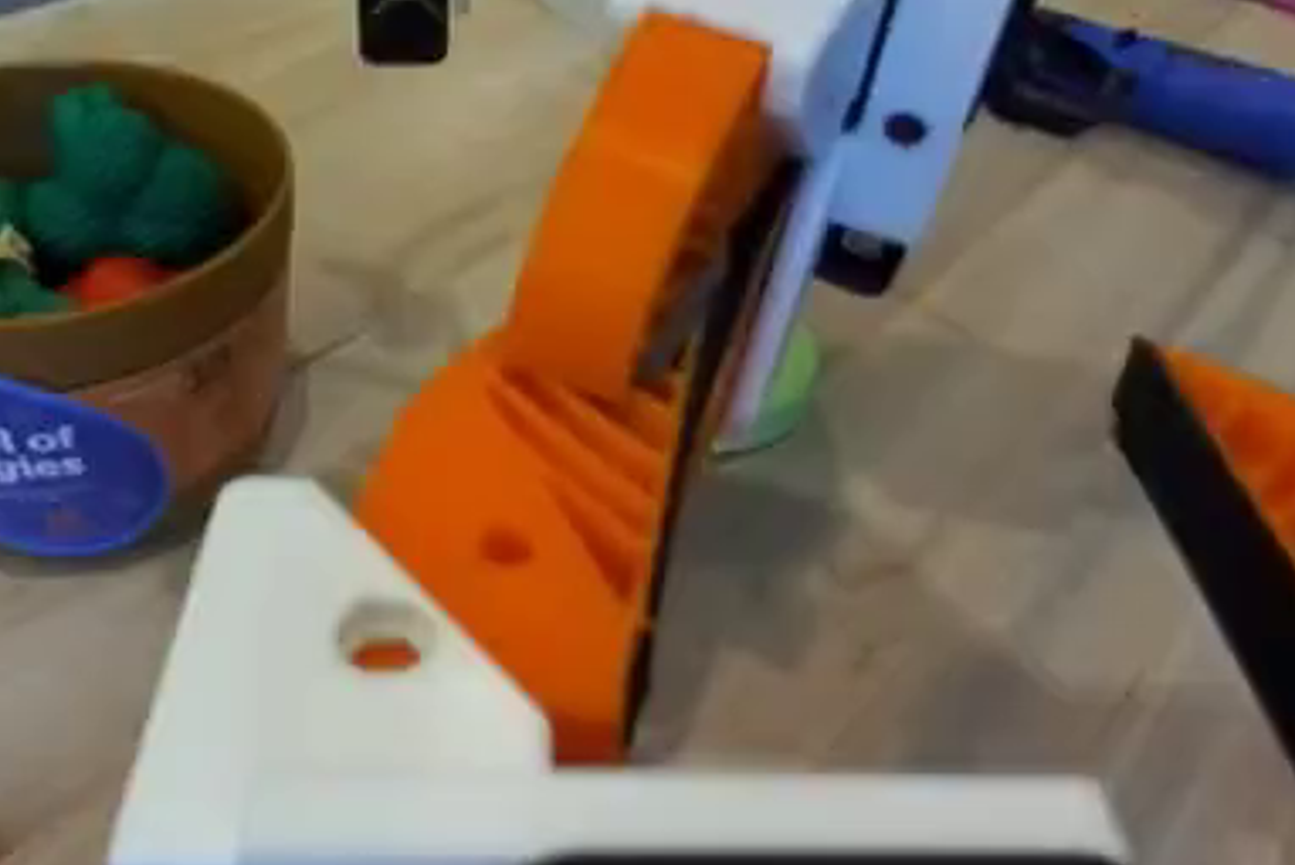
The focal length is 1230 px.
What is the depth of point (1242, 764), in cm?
34.0
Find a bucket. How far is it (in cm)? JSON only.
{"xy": [62, 425], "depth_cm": 31.3}
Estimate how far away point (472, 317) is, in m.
0.469
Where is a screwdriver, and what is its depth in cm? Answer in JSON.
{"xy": [1245, 106], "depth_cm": 59.7}
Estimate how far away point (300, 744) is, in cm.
9.4
